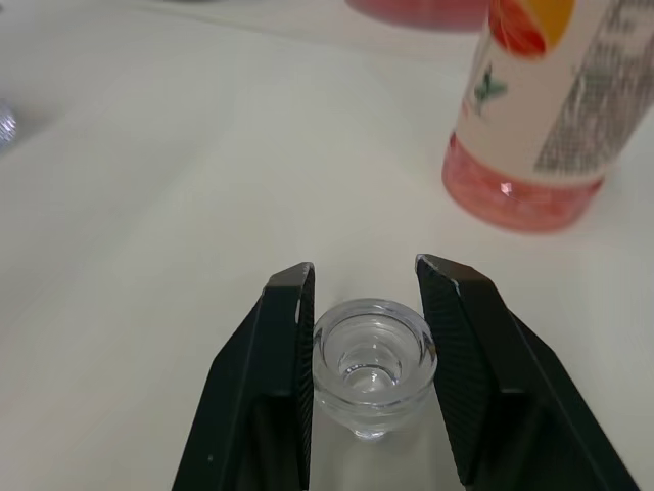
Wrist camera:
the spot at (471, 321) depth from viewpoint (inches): 3
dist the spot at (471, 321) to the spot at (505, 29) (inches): 4
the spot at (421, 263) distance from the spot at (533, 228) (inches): 3
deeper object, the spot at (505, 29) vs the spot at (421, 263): spot at (505, 29)
